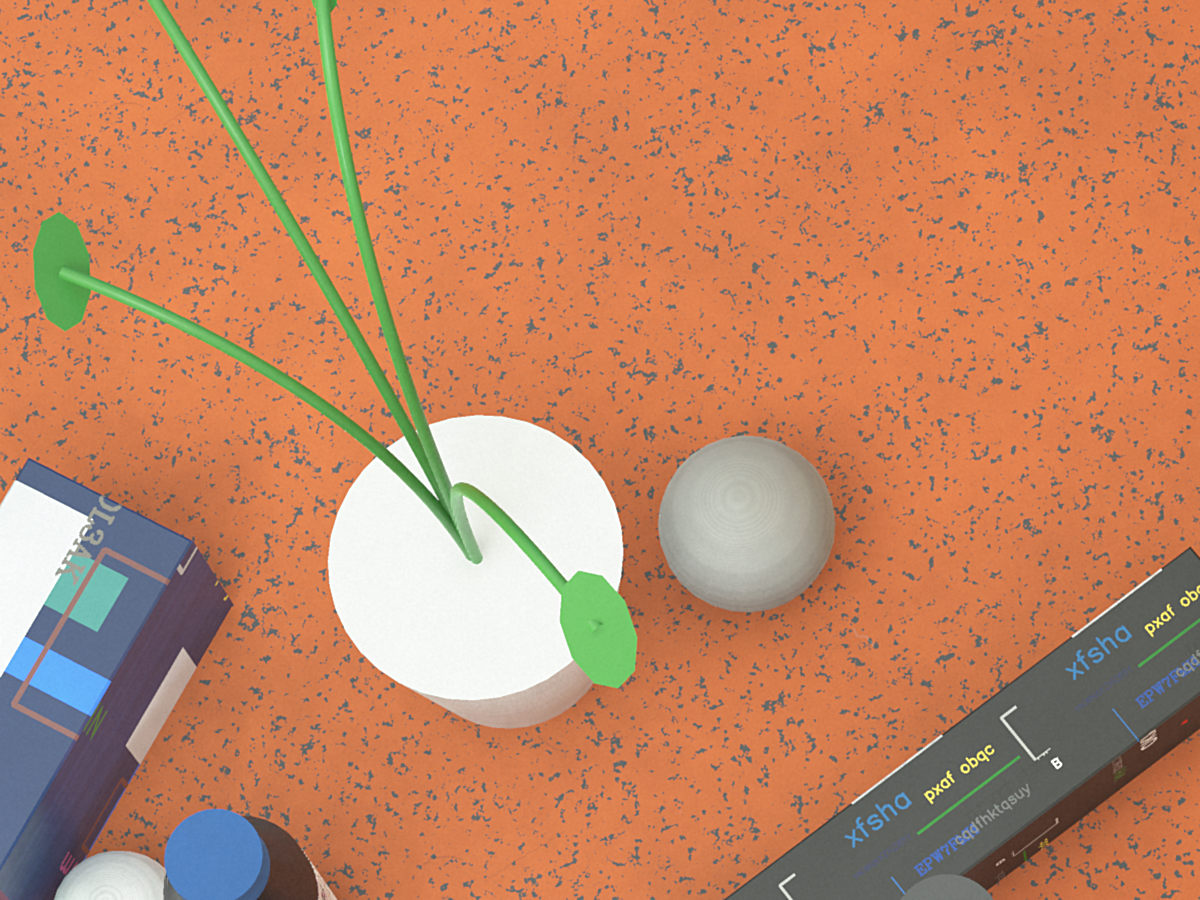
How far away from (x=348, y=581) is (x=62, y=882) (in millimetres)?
139

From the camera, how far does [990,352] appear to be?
1838mm

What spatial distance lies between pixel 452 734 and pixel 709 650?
0.09 meters

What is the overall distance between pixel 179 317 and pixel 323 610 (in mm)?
231

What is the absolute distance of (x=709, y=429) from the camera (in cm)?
184.2

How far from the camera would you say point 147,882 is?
177.7cm

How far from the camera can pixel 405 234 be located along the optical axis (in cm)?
187.6

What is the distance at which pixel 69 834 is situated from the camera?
179.5 cm

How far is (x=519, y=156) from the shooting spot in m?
1.88

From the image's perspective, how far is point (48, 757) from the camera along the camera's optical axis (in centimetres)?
175.9

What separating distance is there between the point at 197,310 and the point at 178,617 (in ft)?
0.42

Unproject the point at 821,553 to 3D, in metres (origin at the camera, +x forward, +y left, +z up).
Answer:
(1.787, -0.071, -0.033)

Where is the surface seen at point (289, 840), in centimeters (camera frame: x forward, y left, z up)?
(171.8, 9.5, -12.0)

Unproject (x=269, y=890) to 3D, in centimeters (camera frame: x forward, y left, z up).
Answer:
(169.7, 10.0, -13.3)

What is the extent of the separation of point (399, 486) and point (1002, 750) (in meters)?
0.21

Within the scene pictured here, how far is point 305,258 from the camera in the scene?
5.314ft

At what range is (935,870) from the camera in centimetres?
174.5

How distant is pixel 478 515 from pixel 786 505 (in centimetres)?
10.0
